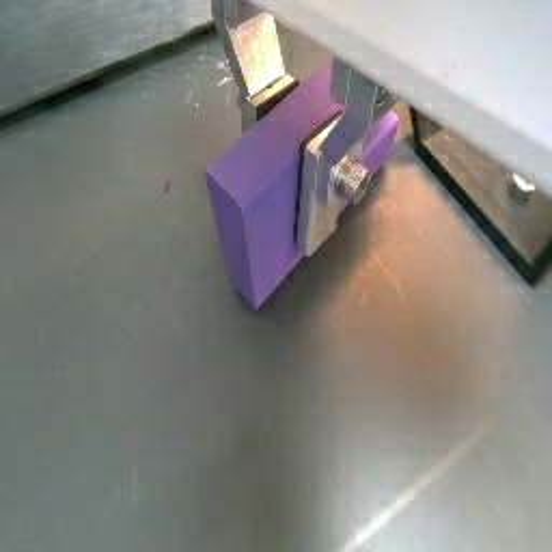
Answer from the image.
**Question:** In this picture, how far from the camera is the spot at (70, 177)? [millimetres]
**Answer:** 197

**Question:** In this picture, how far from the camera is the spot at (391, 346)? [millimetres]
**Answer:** 144

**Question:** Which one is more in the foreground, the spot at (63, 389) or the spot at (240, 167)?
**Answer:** spot at (240, 167)

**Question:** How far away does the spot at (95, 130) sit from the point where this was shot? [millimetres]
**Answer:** 215

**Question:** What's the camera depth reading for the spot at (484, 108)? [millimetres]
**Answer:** 59

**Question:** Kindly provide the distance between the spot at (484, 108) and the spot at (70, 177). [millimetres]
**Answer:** 209

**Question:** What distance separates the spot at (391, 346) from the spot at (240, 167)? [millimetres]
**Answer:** 84

